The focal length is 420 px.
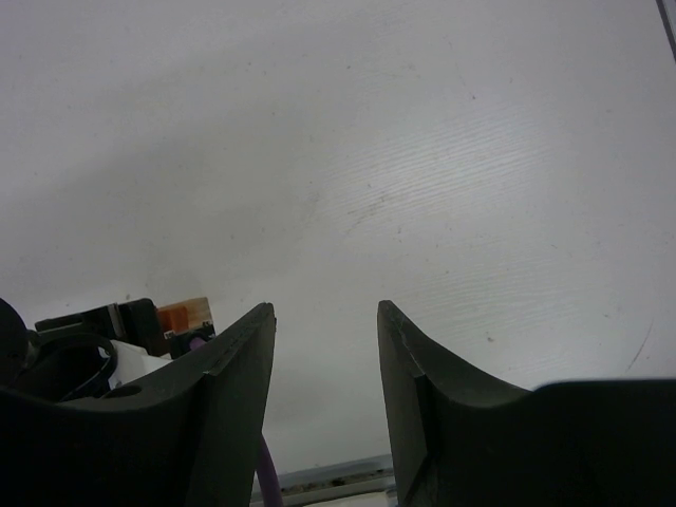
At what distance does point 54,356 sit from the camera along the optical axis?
0.208 meters

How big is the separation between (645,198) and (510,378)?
7.96 inches

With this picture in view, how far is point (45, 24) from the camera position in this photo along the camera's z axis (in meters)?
0.452

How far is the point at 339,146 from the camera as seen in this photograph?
40.7 centimetres

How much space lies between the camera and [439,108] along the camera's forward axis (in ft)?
1.297

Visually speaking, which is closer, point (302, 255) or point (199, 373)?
point (199, 373)

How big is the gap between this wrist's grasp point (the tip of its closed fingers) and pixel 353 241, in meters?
0.256

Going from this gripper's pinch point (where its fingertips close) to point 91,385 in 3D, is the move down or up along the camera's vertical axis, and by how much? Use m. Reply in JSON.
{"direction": "down", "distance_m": 0.046}

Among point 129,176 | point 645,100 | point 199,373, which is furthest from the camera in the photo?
point 129,176

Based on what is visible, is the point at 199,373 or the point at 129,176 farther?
the point at 129,176

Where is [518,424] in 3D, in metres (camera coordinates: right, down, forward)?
(0.016, 0.015, 0.036)

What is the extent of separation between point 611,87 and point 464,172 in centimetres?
15.2

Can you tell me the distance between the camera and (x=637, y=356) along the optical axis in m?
0.367

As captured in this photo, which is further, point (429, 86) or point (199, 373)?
point (429, 86)

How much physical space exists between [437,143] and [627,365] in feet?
0.866

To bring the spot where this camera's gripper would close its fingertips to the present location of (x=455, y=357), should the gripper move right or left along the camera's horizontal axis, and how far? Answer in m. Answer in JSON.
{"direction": "right", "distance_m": 0.031}

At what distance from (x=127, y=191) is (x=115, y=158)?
3.8cm

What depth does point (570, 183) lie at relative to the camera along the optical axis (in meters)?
0.378

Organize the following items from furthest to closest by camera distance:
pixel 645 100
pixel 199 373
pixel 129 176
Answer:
pixel 129 176 > pixel 645 100 > pixel 199 373

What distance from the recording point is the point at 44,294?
44.2 cm

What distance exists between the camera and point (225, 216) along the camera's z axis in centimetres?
41.9

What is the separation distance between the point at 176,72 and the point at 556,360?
1.535 feet

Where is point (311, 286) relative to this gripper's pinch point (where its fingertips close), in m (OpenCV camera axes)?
(-0.023, 0.010, 0.257)

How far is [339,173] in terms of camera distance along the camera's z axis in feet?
1.331

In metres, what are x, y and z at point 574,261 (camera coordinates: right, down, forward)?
(0.212, 0.004, 0.376)

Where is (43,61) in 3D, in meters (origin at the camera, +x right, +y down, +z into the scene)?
(-0.324, -0.213, 0.451)

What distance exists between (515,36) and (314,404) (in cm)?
39.8
